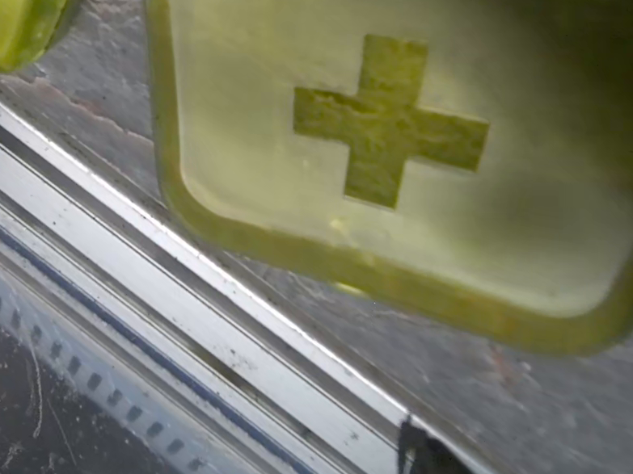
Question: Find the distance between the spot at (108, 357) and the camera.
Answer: The camera is 21.8 centimeters from the spot at (108, 357).

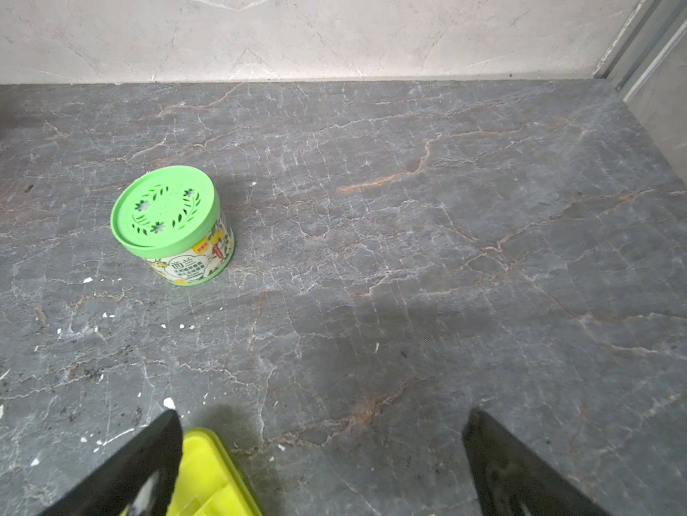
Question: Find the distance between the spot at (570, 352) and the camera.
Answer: The camera is 19.6 centimeters from the spot at (570, 352).

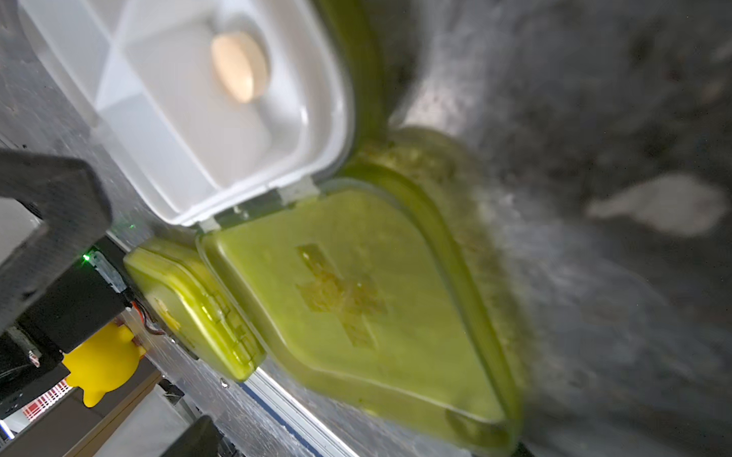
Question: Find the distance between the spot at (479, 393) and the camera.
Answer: The camera is 8.4 centimeters from the spot at (479, 393).

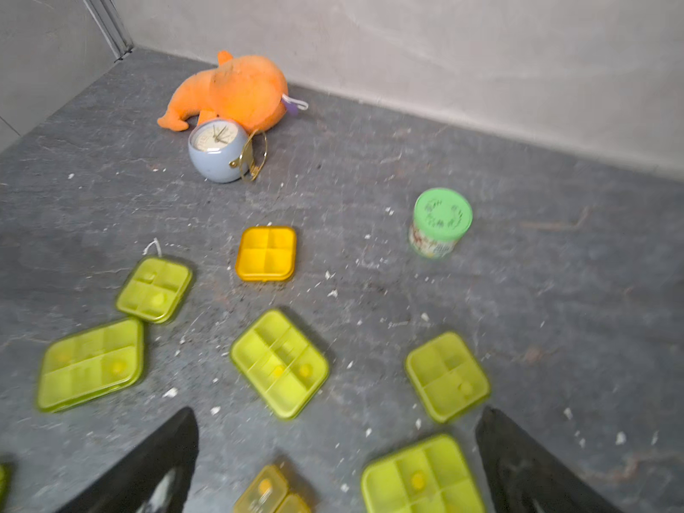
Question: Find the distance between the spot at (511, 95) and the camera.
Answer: The camera is 46.8 centimeters from the spot at (511, 95).

